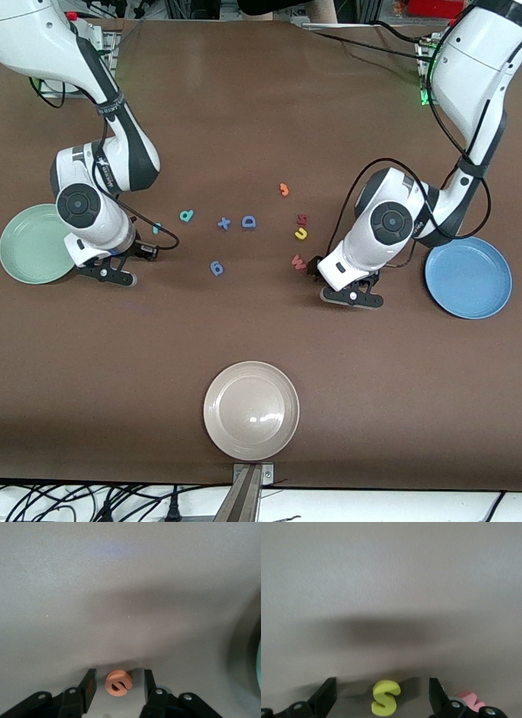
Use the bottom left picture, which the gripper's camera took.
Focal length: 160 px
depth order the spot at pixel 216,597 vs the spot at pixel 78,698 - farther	The spot at pixel 216,597.
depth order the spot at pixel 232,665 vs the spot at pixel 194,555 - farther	The spot at pixel 232,665.
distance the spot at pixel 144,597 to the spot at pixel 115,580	30 mm.
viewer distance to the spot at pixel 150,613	149 mm.
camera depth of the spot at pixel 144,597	145 mm.
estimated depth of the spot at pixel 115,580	141 mm.
